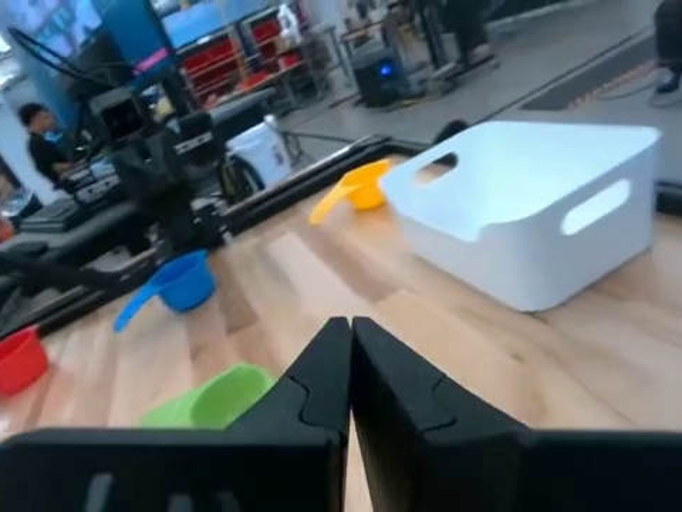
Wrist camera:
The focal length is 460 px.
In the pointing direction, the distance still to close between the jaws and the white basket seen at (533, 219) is 182 mm.
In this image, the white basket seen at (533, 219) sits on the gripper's right.
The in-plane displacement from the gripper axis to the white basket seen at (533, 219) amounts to 129 mm to the right and 21 mm down.
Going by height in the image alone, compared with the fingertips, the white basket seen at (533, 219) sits higher.
